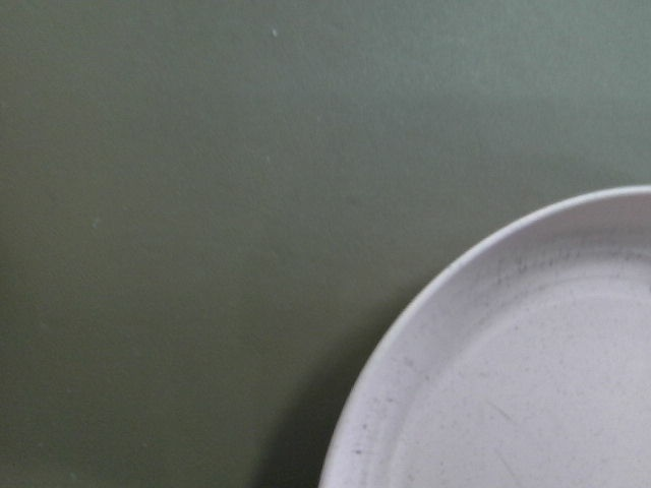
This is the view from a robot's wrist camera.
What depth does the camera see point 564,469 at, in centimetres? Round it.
18
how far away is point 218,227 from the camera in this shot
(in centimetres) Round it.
16
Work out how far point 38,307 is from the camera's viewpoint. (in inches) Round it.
6
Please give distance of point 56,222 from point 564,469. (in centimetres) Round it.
20
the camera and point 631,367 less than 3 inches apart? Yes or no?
no
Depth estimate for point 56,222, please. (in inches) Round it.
6
